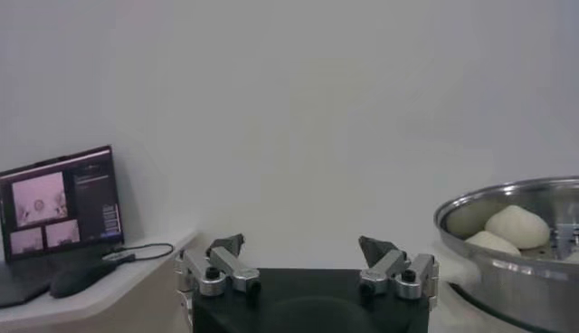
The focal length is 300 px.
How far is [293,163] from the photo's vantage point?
70.9 cm

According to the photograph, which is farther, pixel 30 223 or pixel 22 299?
pixel 30 223

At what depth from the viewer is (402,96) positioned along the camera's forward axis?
2.185 ft

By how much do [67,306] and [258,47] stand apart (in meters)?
0.61

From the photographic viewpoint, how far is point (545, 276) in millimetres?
252

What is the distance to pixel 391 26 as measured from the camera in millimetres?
656

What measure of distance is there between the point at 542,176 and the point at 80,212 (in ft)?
3.53

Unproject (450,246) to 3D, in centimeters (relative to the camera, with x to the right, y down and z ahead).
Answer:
(18.8, 9.3, 34.8)

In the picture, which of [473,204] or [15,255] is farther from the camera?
[15,255]

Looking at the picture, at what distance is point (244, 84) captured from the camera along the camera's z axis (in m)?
0.71

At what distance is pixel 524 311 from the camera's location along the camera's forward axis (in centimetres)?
27.3

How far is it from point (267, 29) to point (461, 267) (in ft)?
2.03

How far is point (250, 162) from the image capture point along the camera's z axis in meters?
0.72

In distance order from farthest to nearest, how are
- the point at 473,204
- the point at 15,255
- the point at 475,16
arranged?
the point at 15,255, the point at 475,16, the point at 473,204

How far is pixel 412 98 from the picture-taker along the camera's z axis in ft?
2.18

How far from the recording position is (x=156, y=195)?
757 millimetres

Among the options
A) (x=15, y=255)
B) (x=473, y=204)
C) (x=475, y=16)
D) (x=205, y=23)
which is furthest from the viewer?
(x=15, y=255)

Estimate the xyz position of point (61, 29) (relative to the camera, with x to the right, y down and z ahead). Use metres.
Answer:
(-0.591, -0.357, 0.760)

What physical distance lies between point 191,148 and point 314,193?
32.2 cm

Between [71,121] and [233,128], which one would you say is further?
[71,121]

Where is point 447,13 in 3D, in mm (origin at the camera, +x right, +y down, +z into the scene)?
(337, -332, 634)

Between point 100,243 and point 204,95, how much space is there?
0.44 m

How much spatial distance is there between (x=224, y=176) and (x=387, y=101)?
0.42 m
